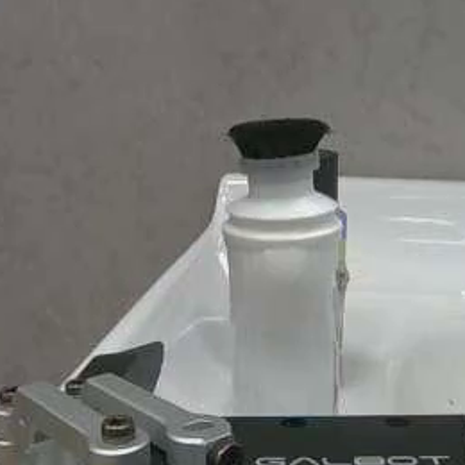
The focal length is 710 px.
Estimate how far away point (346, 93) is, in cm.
56.2
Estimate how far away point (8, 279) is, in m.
0.628
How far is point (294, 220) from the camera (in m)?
0.219
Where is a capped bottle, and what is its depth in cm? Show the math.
Position in the image: (285, 274)
Edges: (226, 266), (346, 266)
Span in the image = 346 - 226 = 120 px
True span ≈ 4.0 cm
Depth = focal length · true span / span in the image = 710 · 4.0 / 120 = 23.7 cm
